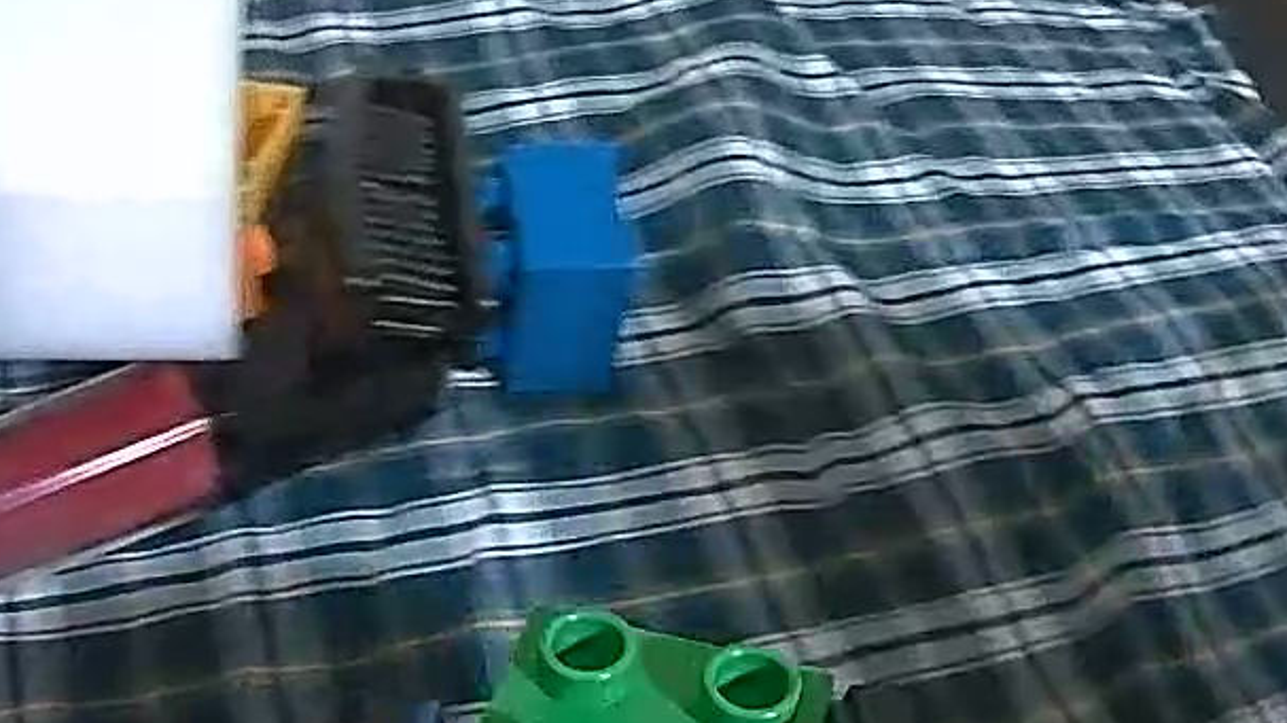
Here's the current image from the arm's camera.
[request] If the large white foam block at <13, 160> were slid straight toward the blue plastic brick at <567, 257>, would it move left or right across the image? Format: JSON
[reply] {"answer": "right"}
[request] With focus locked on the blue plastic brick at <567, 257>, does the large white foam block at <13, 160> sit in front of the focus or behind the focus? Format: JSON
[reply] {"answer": "in front of the focus"}
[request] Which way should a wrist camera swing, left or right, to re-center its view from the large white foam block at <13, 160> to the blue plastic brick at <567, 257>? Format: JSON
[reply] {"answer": "right"}
